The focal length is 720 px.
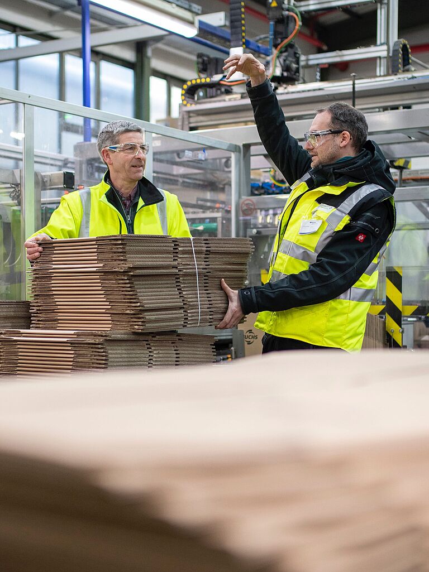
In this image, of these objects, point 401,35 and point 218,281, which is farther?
point 401,35

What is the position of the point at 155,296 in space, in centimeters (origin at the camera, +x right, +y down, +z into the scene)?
(-22, 4, 268)

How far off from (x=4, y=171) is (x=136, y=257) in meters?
1.72

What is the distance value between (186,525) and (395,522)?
0.35ft

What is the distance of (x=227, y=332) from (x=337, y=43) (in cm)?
1267

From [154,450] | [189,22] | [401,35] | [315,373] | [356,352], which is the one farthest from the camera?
[401,35]

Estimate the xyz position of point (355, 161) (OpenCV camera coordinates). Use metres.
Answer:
(0.57, -0.50, 2.90)

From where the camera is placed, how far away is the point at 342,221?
2822 millimetres

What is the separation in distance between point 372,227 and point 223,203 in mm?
3083

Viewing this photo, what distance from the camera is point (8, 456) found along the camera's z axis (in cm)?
31

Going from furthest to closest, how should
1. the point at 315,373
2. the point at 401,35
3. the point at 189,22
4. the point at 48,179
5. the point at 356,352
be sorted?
the point at 401,35, the point at 189,22, the point at 48,179, the point at 356,352, the point at 315,373

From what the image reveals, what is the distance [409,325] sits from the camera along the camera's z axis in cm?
563

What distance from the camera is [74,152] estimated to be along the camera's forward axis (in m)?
4.48

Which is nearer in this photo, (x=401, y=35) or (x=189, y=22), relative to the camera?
(x=189, y=22)

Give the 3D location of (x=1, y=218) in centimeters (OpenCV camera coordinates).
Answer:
(-119, -38, 400)

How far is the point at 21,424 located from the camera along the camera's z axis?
31 centimetres

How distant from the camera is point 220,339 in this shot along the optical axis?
16.3ft

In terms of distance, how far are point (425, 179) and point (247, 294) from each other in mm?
6215

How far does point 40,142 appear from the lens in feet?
13.6

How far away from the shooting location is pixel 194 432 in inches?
11.9

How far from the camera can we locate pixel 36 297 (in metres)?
3.00

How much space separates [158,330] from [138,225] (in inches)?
28.6

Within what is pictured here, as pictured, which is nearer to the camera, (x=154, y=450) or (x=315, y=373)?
(x=154, y=450)
